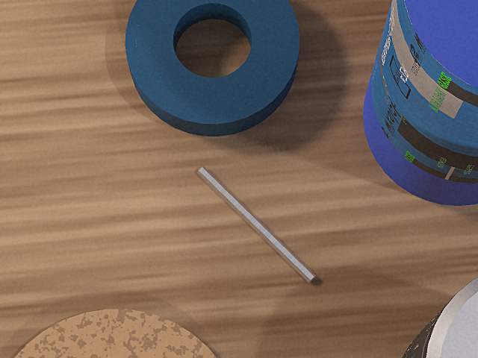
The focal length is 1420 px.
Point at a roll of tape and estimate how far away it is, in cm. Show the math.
Pixel: (218, 95)
Opposite edges: (129, 68), (296, 68)
Apparent span = 296 − 129 = 167 px
Actual span ≈ 6.7 cm
Distance from the camera = focal length × actual span ÷ apparent span = 1420 × 6.7 ÷ 167 = 57.0 cm
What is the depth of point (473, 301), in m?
0.458
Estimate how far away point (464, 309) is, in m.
0.457
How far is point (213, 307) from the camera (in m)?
0.568
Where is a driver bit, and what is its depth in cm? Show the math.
Pixel: (256, 224)
Opposite edges: (199, 169), (312, 279)
Apparent span = √((312 − 199)² + (279 − 169)²) = 158 px
Actual span ≈ 6.5 cm
Distance from the camera = focal length × actual span ÷ apparent span = 1420 × 6.5 ÷ 158 = 58.4 cm
